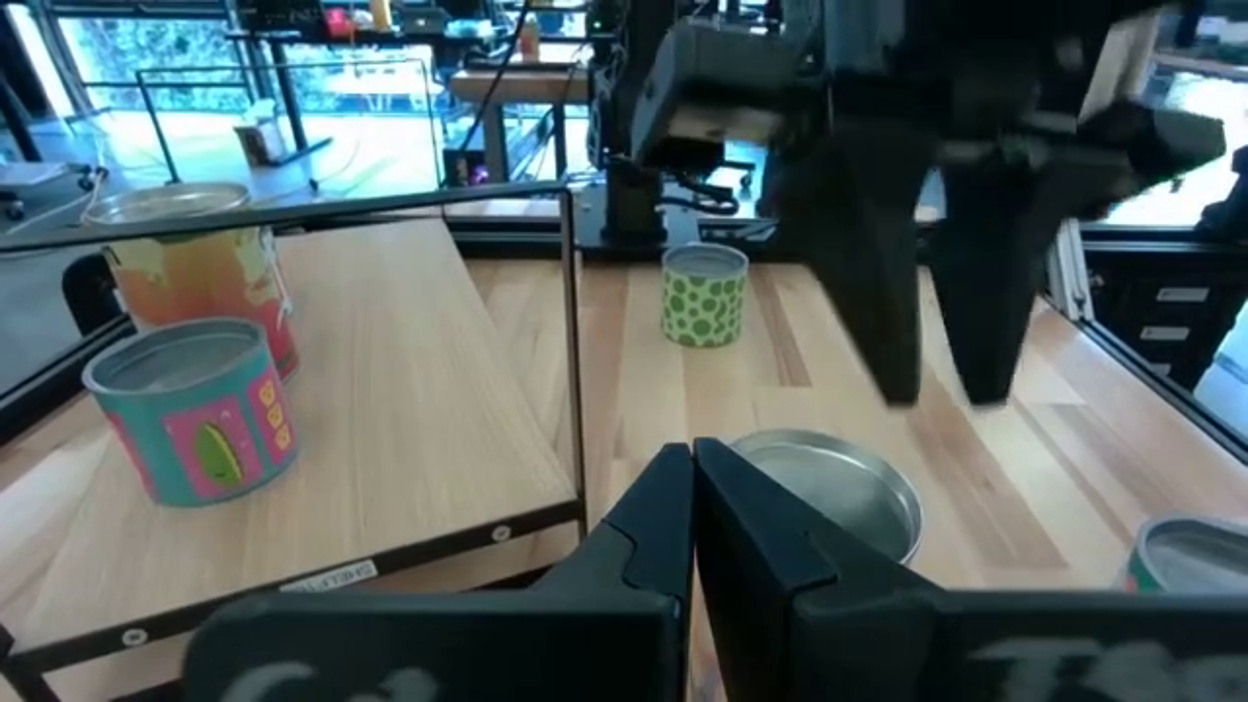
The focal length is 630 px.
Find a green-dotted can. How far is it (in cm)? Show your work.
Position in the image: (704, 266)
Edges: (703, 346), (706, 245)
Size in the image = sqrt((706 - 703)^2 + (346 - 245)^2) = 101 px
Real size: about 7.9 cm
Depth = focal length * real size / size in the image = 630 * 7.9 / 101 = 49.3 cm
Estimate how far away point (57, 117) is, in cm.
351.6
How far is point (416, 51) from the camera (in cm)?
335.4
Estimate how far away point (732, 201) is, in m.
0.662
